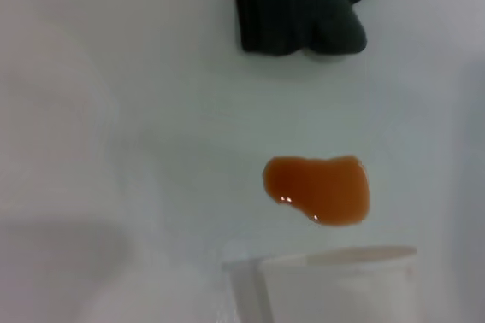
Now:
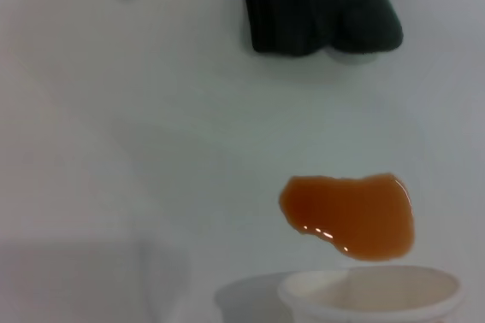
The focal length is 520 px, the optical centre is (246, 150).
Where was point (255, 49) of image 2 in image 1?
[243, 48]
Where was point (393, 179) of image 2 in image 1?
[355, 160]
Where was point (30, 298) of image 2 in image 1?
[59, 249]
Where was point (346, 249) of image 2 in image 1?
[315, 217]
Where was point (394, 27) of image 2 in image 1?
[359, 34]
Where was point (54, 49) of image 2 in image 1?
[75, 45]
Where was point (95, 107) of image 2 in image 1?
[110, 95]
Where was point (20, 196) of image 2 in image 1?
[49, 168]
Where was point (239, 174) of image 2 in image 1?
[228, 154]
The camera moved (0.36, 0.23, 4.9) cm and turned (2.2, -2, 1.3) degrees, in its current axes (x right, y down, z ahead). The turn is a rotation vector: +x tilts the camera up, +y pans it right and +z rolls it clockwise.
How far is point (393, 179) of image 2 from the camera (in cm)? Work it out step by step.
Match in image 1: (355, 160)
Lens distortion: small
Without the rotation = (355, 160) rotated by (-2.2, 2, -1.3) degrees = (375, 177)
Parallax in x = 375 - 393 = -18 px
Pixels from centre = 375 - 246 = 129 px
Depth = (focal length × move right - pixels from centre × move ahead) / parallax = (520 × 0.36 - 129 × 4.9) / (-18) = (187.2 - 632.1) / (-18) = -444.9 / (-18) = 24.7 cm
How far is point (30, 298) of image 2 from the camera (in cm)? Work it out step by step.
Match in image 1: (59, 249)
Lens distortion: small
Without the rotation = (59, 249) rotated by (-2.2, 2, -1.3) degrees = (80, 273)
Parallax in x = 80 - 30 = 50 px
Pixels from centre = 80 - 246 = -166 px
Depth = (focal length × move right - pixels from centre × move ahead) / parallax = (520 × 0.36 - (-166) × 4.9) / 50 = (187.2 - (-813.4)) / 50 = 1000.6 / 50 = 20.0 cm
